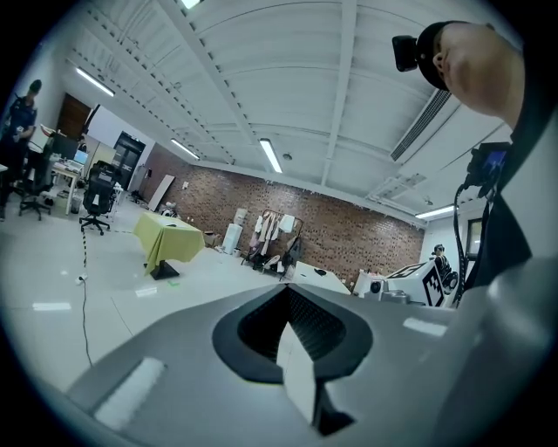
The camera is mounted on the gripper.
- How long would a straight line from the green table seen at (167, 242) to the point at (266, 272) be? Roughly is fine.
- 2.4 meters
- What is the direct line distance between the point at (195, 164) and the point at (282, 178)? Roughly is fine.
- 3.9 meters
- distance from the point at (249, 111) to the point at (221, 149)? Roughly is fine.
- 2.2 meters
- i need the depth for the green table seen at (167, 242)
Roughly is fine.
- 1.2 meters
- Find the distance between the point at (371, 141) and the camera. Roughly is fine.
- 1.7 meters
